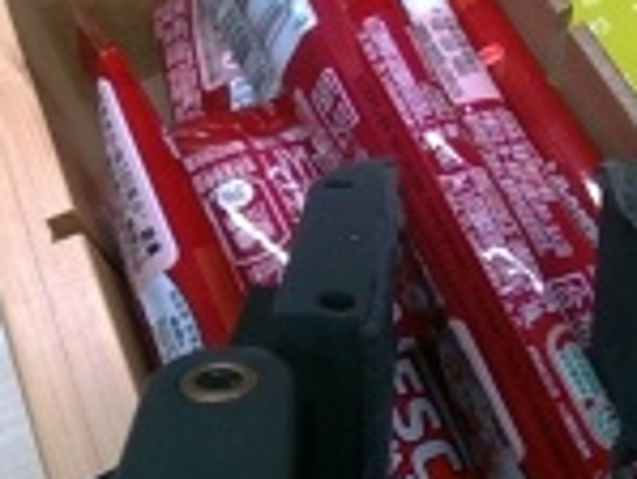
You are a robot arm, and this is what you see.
Q: At what distance from the camera does the spot at (138, 258) appear, in mm?
A: about 112 mm
Q: How long would a straight line from the spot at (583, 455) to the spot at (267, 143) be, in mm?
A: about 61 mm
Q: Tell me the distance between the spot at (207, 215) and the spot at (138, 258). Answer in mm.
A: about 9 mm
Q: How far does the spot at (412, 44) sit from the spot at (442, 181), in mm?
A: about 27 mm
Q: Quick one: the spot at (583, 455) nearer the lens than the spot at (412, 44)?
A: yes
Q: Could you estimate how far the spot at (442, 181) is from the camera, in mm?
A: about 105 mm
